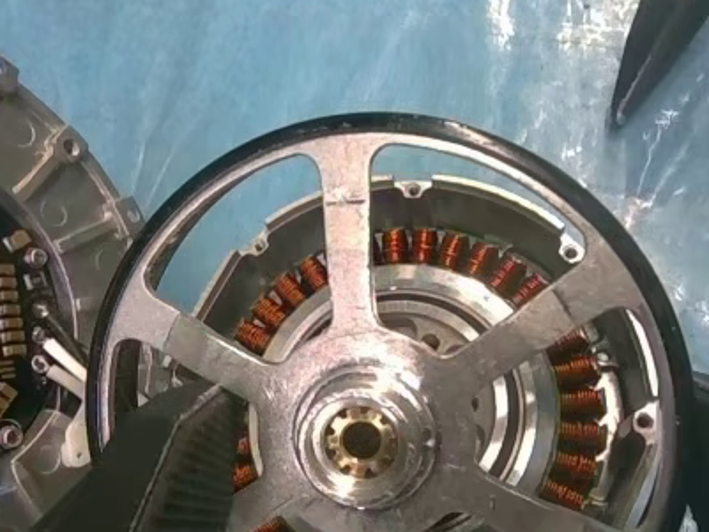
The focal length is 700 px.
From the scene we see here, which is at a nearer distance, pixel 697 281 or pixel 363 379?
pixel 363 379

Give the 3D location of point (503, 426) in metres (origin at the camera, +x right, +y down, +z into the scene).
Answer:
(0.025, 0.027, 0.113)

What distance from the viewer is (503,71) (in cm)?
18.8

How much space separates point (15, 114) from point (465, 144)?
84 mm

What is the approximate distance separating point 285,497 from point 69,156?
0.253 feet

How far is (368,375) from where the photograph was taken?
0.088m

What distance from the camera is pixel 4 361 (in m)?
0.118

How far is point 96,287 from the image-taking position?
13.1cm

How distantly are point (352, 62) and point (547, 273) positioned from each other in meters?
0.113

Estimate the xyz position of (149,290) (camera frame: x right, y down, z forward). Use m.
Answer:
(-0.030, 0.004, 0.104)

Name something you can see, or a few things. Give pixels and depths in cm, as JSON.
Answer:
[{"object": "rotor", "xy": [372, 432], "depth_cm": 8.7}]

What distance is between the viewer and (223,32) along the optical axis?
0.214 m

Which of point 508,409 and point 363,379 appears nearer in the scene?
point 363,379

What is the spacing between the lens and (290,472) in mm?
92

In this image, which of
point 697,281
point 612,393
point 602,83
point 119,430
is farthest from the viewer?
point 602,83

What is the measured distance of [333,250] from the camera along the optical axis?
0.093m

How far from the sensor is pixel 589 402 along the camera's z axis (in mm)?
106

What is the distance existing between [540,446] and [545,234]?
0.113 feet
